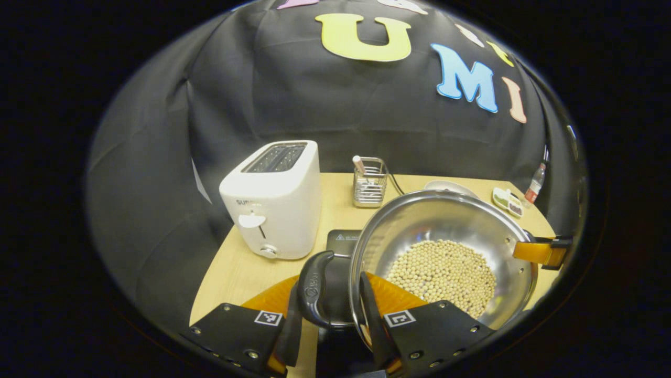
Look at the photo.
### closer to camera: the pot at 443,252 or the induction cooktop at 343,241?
the pot

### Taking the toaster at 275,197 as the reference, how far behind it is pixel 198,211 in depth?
32.8 centimetres

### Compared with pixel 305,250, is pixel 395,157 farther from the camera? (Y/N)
Y

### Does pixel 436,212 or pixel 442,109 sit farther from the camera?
pixel 442,109

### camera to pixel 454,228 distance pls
22.2 centimetres

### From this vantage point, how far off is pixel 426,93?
43.1 centimetres

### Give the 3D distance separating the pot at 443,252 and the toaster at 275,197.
25.6 centimetres

